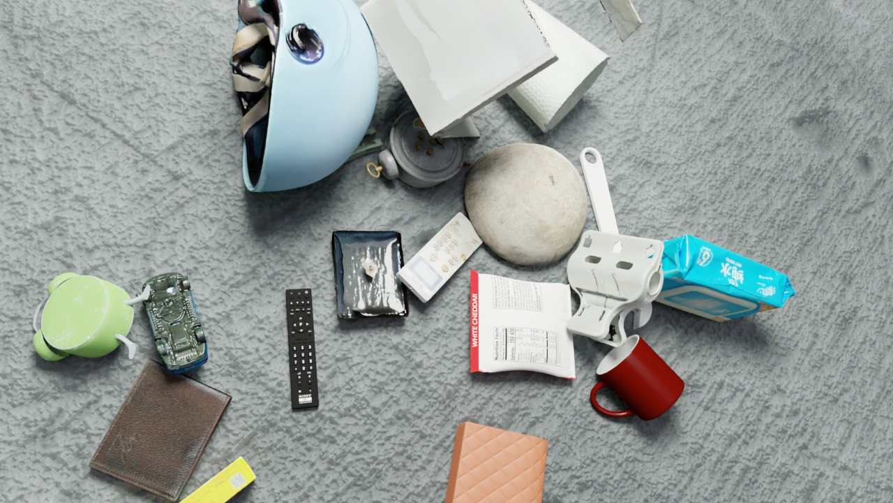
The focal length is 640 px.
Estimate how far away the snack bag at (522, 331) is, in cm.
81.7
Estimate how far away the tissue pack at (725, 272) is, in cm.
85.7
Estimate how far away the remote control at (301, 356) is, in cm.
74.9
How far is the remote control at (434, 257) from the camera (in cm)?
81.6
